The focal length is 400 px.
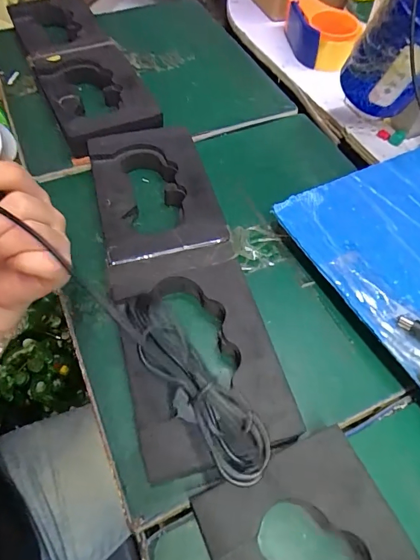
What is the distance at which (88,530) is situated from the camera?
18.20 inches

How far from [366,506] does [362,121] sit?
504mm

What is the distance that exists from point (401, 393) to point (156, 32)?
31.43 inches

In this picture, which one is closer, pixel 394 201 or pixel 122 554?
pixel 394 201

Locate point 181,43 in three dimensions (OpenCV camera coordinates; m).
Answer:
(-0.057, -0.472, 0.799)

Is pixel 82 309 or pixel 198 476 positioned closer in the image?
pixel 198 476

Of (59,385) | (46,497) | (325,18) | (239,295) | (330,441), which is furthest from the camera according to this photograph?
(59,385)

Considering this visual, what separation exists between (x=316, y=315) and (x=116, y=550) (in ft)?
1.348

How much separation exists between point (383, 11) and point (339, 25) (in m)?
0.237

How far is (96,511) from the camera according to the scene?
18.40 inches

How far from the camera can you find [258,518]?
0.283 m

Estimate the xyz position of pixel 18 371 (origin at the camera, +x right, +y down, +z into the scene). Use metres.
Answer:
(-0.462, 0.221, 0.964)

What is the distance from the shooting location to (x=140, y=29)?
0.816 meters

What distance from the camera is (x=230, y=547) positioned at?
276 millimetres

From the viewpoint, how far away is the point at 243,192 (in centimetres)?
52.8

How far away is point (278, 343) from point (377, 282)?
11.3 cm

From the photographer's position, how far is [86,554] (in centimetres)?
46.8

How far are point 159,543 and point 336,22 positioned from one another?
2.440 feet

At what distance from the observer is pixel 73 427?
518 millimetres

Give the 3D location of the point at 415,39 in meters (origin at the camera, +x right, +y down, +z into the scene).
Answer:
(0.206, -0.242, 0.403)

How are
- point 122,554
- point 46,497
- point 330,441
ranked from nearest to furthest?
point 330,441 → point 46,497 → point 122,554

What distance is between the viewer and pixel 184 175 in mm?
469

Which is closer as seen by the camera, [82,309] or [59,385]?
[82,309]
